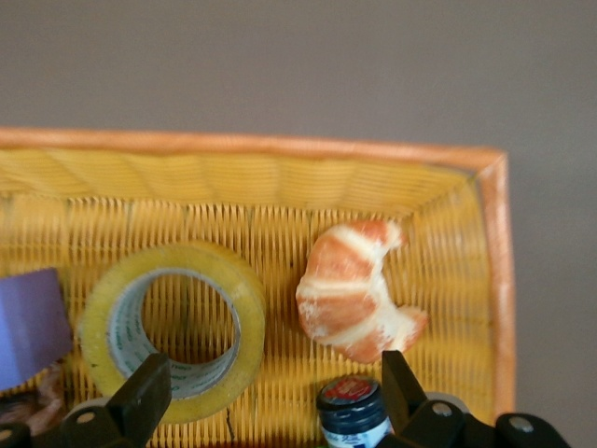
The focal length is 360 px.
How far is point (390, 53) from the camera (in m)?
0.276
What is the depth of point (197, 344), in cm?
27.0
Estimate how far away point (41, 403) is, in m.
0.248
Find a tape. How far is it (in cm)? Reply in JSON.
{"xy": [115, 343], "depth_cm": 22.4}
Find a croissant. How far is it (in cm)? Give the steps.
Pixel: (349, 313)
Edges: (337, 225), (375, 360)
Size in the image = √((375 − 337)² + (360 − 225)²) = 140 px
Real size ≈ 9.2 cm
Distance from the camera = focal length × real size / size in the image = 360 × 9.2 / 140 = 23.7 cm
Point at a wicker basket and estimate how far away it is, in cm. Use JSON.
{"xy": [90, 198], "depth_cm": 25.7}
